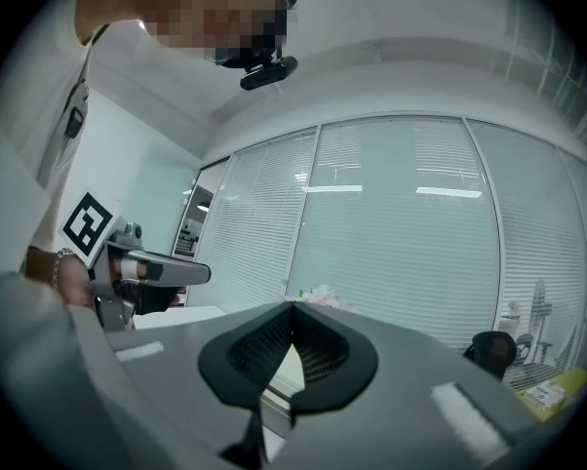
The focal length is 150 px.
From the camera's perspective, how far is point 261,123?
1.50 metres

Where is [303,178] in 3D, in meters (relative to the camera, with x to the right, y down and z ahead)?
(0.070, -0.380, 0.956)

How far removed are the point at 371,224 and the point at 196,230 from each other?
2.53m

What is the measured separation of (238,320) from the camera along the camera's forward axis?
0.247ft

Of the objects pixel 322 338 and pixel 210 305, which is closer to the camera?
pixel 322 338

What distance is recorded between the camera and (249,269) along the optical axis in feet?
3.19

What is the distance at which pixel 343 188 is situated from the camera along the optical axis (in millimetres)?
789

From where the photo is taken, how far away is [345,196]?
0.77 m

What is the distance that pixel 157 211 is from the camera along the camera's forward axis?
5.460 ft

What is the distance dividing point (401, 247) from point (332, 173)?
0.57m

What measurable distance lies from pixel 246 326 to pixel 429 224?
0.80 metres

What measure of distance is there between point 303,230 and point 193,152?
2.51 meters

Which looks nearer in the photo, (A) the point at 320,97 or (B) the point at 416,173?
(B) the point at 416,173

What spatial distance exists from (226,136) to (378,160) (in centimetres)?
224.7

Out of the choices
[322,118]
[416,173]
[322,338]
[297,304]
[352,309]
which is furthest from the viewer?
[322,118]

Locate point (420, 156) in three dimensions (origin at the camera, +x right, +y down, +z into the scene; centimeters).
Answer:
(71.1, -43.2, 60.8)

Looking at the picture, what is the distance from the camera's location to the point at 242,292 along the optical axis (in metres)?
0.95

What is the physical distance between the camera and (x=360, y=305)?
1.944 feet

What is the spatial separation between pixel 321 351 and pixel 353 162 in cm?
95.8

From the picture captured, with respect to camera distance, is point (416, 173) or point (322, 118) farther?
point (322, 118)

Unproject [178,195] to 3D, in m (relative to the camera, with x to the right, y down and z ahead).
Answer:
(-1.775, -0.603, 1.896)

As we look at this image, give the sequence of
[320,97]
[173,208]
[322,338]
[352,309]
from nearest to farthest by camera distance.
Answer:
[322,338]
[352,309]
[320,97]
[173,208]

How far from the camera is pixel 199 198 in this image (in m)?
2.18
